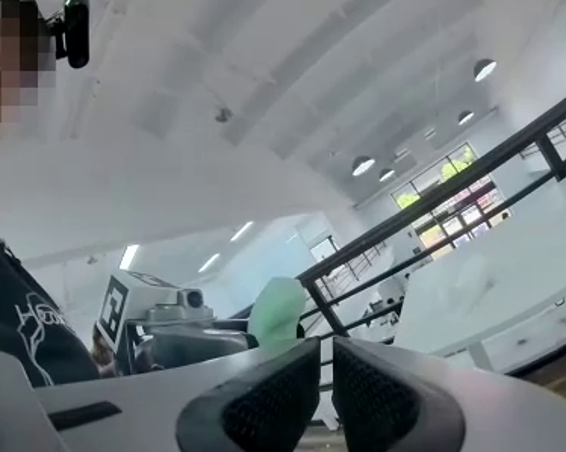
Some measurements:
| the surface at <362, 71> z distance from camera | 12.4 ft. |
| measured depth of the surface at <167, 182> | 10.0 ft. |
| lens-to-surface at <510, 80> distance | 10.7 ft. |
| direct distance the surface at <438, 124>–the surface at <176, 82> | 21.8 ft. |
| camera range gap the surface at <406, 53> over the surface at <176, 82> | 3.4 ft. |
